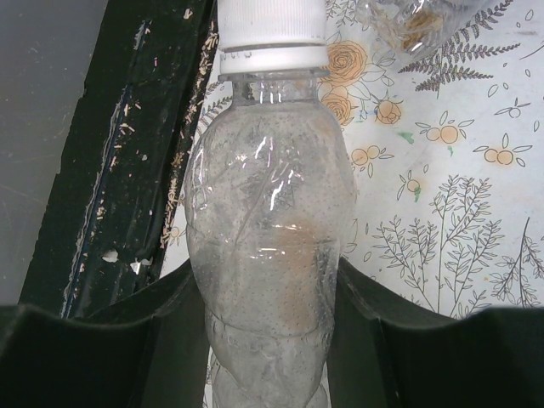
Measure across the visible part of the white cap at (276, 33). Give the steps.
Real span ~ 2.7 cm
Edges: (220, 37), (325, 31)
Span in pixels = sqrt((325 - 220)**2 + (37 - 31)**2) = 105 px
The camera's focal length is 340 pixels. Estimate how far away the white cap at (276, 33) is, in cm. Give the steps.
Distance from the camera = focal length * real span / span in pixels = 340 * 2.7 / 105 = 8.7 cm
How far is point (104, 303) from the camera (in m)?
0.281
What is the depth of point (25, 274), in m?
0.309
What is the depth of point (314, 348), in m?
0.094
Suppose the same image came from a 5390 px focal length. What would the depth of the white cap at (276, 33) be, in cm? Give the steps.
Distance from the camera = focal length * real span / span in pixels = 5390 * 2.7 / 105 = 138.6 cm
